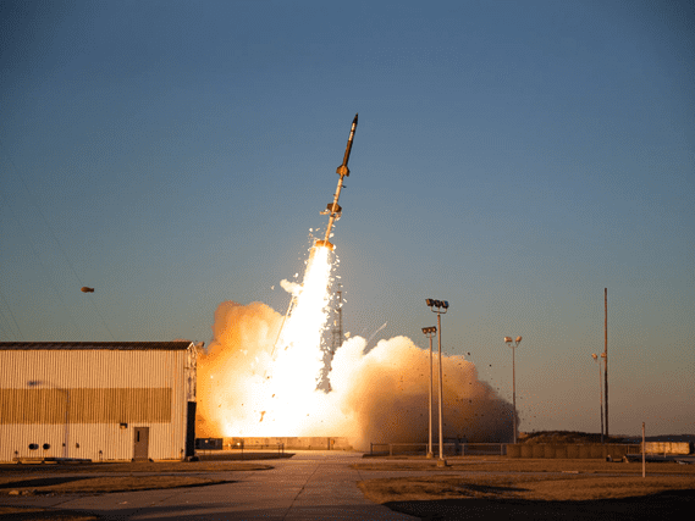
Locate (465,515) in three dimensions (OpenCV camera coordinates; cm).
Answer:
(377, 812, 2685)

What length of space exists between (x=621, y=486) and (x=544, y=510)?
34.1ft

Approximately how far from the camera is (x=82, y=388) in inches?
2567

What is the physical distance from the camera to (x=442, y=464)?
53.4 meters

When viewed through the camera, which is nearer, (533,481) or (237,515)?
(237,515)

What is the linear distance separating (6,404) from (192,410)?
13992mm

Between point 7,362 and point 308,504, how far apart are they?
43.8 m

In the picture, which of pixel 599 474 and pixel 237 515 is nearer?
pixel 237 515

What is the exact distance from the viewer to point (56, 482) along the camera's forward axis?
41395 mm

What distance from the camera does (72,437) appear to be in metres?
64.3

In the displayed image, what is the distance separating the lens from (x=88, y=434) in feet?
211

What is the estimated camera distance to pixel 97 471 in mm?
50586

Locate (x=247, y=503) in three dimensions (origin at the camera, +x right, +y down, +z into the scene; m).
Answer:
(-3.54, 8.59, 29.86)

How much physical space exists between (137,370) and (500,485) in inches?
1402

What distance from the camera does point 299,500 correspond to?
101ft

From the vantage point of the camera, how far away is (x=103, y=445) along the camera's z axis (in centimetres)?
6432

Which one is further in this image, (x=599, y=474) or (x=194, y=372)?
(x=194, y=372)

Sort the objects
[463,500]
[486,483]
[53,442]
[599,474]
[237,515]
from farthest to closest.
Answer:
1. [53,442]
2. [599,474]
3. [486,483]
4. [463,500]
5. [237,515]

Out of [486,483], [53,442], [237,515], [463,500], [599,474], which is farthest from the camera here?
[53,442]

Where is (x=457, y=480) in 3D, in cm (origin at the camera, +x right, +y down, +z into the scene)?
(527, 1054, 4048)

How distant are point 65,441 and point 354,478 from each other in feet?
102

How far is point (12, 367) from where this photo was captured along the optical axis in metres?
65.4

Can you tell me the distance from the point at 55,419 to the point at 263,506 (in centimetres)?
4128
